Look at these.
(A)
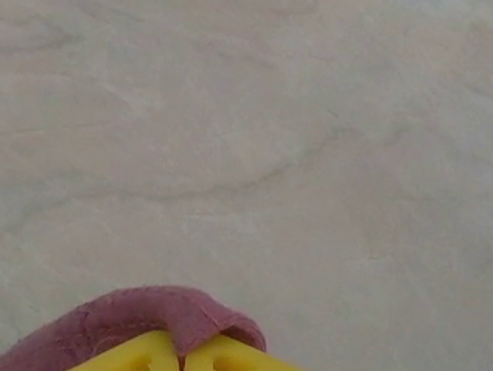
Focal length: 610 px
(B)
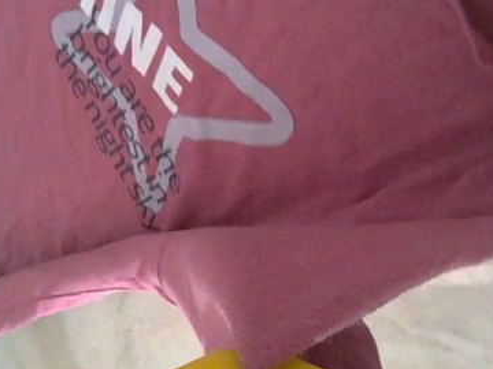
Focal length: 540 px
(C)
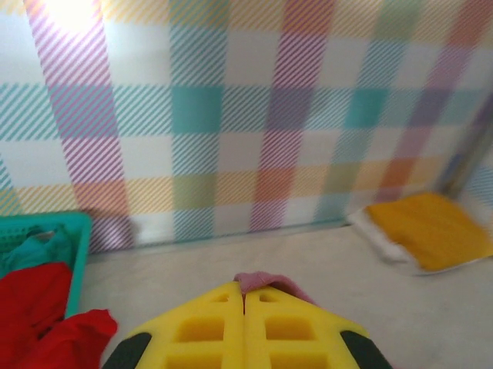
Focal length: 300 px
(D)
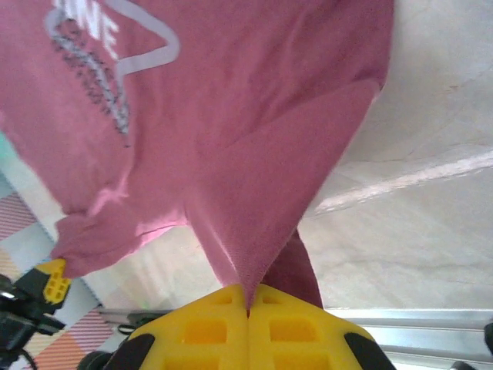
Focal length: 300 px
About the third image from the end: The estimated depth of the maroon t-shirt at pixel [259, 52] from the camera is 25.3 cm.
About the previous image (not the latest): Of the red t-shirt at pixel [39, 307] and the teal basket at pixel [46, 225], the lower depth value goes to the red t-shirt.
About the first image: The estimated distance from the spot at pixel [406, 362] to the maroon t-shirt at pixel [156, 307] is 28.0 cm.
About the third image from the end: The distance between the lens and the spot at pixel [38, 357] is 56.2 cm.
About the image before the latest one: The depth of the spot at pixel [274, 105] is 55.1 cm.
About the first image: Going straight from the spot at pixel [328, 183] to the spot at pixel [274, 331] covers 11.8 cm.
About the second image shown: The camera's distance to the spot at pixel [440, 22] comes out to 19.8 cm.
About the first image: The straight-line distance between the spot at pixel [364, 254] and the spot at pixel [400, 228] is 4.3 cm.
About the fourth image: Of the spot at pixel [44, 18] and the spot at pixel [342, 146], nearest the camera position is the spot at pixel [342, 146].
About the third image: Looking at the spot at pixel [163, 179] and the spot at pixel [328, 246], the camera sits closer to the spot at pixel [163, 179].
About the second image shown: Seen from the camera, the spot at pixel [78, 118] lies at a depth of 36.1 cm.
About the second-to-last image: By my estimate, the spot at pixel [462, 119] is 72.9 cm from the camera.
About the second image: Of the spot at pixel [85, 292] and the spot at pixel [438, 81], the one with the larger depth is the spot at pixel [85, 292].
